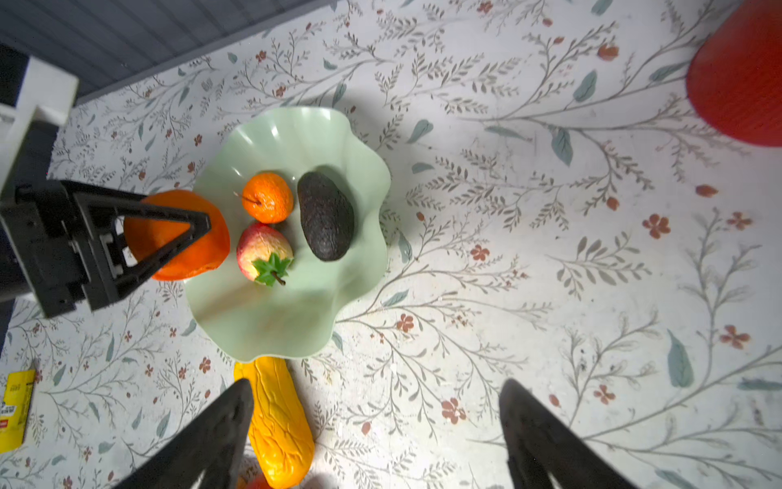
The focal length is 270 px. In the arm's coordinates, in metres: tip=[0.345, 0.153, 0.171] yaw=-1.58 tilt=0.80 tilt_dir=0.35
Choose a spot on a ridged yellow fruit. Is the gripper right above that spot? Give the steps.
Ridged yellow fruit: pixel (281, 435)
Going straight down, the gripper lands at: (436, 348)
Offset right in the image ≈ -0.128 m
Offset up in the image ≈ -0.065 m
Image right, in the arm's axes = (cos(yaw), sin(yaw)) = (cos(-1.58), sin(-1.58)) = (-0.009, -1.000)
Image up, in the arm's axes = (-sin(yaw), cos(yaw)) = (1.000, -0.009)
Move = offset right * image right + offset up * image up = -0.128 * (-0.009, -1.000) + (-0.065) * (1.000, -0.009) = (-0.064, 0.129) m
Target = tip + move = (0.345, 0.153) + (-0.064, 0.129) = (0.281, 0.282) m
Length of the move = sqrt((-0.064)^2 + 0.129^2) = 0.144 m
Lined up (within 0.02 m)? 0.144 >= 0.02, so no
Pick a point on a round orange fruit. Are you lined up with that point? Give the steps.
Round orange fruit: pixel (148, 233)
Going straight down, the gripper lands at: (436, 348)
Offset right in the image ≈ -0.207 m
Offset up in the image ≈ 0.085 m
Image right, in the arm's axes = (cos(yaw), sin(yaw)) = (cos(-1.58), sin(-1.58)) = (-0.009, -1.000)
Image up, in the arm's axes = (-sin(yaw), cos(yaw)) = (1.000, -0.009)
Move = offset right * image right + offset up * image up = -0.207 * (-0.009, -1.000) + 0.085 * (1.000, -0.009) = (0.087, 0.206) m
Target = tip + move = (0.345, 0.153) + (0.087, 0.206) = (0.432, 0.359) m
Length of the move = sqrt(0.087^2 + 0.206^2) = 0.224 m
Lined up (within 0.02 m)? 0.224 >= 0.02, so no
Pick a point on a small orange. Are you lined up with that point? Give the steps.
Small orange: pixel (267, 196)
Going straight down, the gripper lands at: (436, 348)
Offset right in the image ≈ -0.155 m
Offset up in the image ≈ 0.137 m
Image right, in the arm's axes = (cos(yaw), sin(yaw)) = (cos(-1.58), sin(-1.58)) = (-0.009, -1.000)
Image up, in the arm's axes = (-sin(yaw), cos(yaw)) = (1.000, -0.009)
Move = offset right * image right + offset up * image up = -0.155 * (-0.009, -1.000) + 0.137 * (1.000, -0.009) = (0.138, 0.154) m
Target = tip + move = (0.345, 0.153) + (0.138, 0.154) = (0.483, 0.307) m
Length of the move = sqrt(0.138^2 + 0.154^2) = 0.207 m
Lined up (within 0.02 m)? 0.207 >= 0.02, so no
